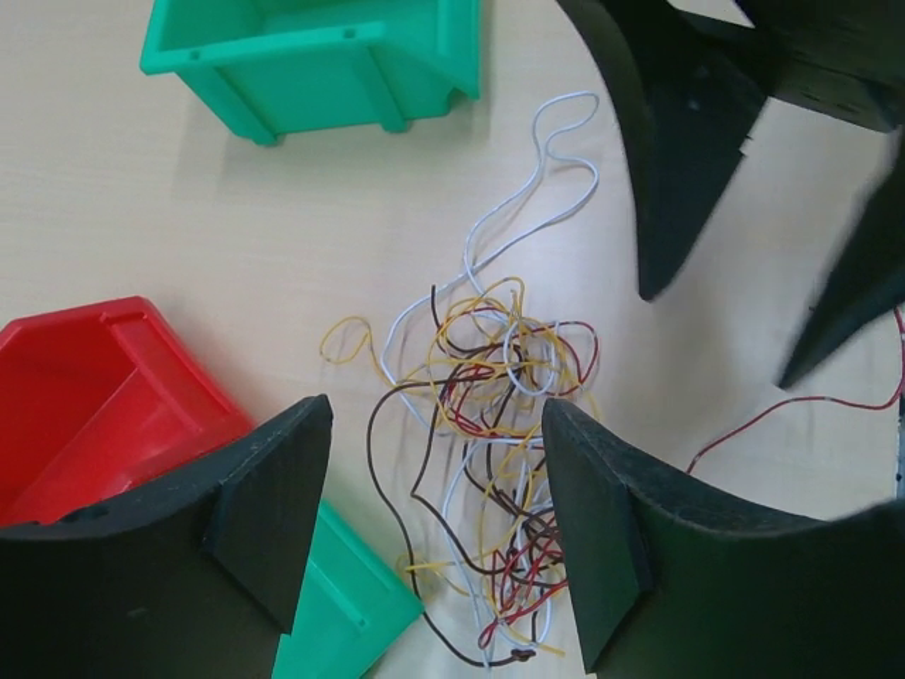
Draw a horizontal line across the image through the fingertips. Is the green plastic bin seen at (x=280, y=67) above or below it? The green plastic bin seen at (x=280, y=67) appears above the fingertips in the image.
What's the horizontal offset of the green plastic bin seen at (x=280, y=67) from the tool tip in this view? It comes to 8.8 centimeters left.
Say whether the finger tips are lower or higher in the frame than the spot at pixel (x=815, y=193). In the frame, the finger tips appear lower than the spot at pixel (x=815, y=193).
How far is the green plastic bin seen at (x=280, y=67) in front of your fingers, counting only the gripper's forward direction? Approximately 22.1 centimeters.
